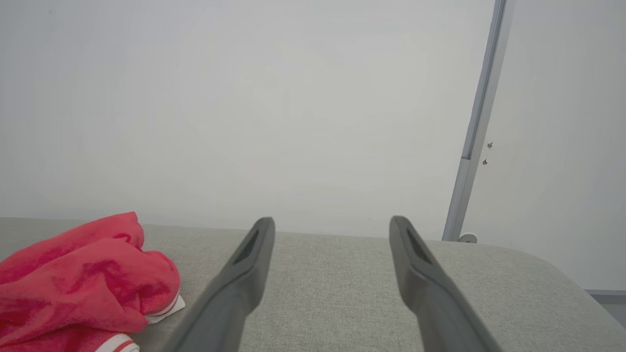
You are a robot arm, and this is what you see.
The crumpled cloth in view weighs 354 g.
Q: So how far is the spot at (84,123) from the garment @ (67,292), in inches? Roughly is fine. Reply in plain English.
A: About 20 inches.
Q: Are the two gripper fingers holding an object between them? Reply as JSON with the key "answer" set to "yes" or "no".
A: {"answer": "no"}
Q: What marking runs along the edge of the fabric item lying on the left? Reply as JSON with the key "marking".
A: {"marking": "white stripes"}
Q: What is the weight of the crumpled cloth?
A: 354 g
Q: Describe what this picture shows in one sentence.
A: Two grey gripper fingers reach over a grey, fabric-like surface with a crumpled red cloth on the left, in front of a plain pale wall with a grey metal strip on the right.
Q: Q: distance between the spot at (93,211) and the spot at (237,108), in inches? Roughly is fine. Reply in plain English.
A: 16 inches or so.
